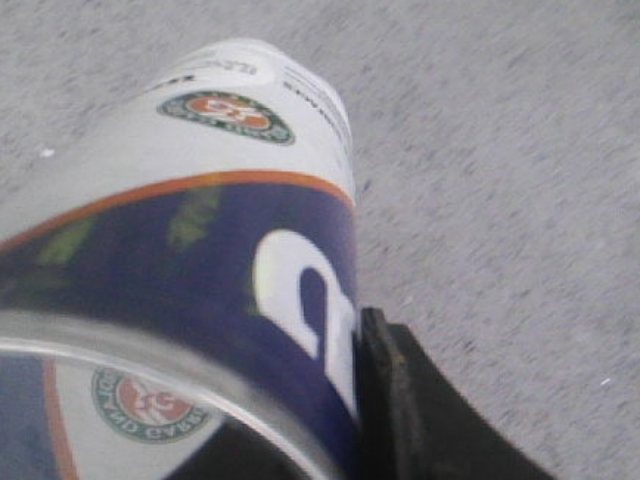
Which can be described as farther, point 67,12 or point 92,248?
point 67,12

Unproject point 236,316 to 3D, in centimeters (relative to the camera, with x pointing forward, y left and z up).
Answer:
(9.5, 1.1, -1.0)

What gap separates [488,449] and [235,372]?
3.1 cm

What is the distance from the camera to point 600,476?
0.36 metres

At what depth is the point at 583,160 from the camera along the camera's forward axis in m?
0.40

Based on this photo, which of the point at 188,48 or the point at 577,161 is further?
the point at 577,161

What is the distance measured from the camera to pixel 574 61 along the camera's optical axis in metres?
0.42

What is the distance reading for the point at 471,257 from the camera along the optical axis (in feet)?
1.22

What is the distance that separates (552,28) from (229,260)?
375mm

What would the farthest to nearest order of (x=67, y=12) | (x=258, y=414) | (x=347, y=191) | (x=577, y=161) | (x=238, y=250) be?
(x=577, y=161)
(x=67, y=12)
(x=347, y=191)
(x=238, y=250)
(x=258, y=414)

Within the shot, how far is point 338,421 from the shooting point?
0.10 meters

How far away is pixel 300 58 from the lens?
37.8cm

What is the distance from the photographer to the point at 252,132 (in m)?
0.14

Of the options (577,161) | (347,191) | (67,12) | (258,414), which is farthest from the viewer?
(577,161)

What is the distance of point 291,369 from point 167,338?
0.056ft

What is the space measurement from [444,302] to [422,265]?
0.02 metres

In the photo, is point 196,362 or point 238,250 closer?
point 196,362

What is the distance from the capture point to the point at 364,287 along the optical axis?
35.4cm

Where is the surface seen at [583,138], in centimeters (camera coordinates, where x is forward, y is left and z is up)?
(40.7, -15.0, 5.8)

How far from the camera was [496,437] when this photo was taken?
8.4 cm

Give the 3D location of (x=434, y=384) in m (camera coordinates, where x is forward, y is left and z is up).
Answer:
(0.098, -0.015, -0.019)

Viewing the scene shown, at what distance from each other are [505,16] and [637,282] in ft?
0.55

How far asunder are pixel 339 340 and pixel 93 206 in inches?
1.67
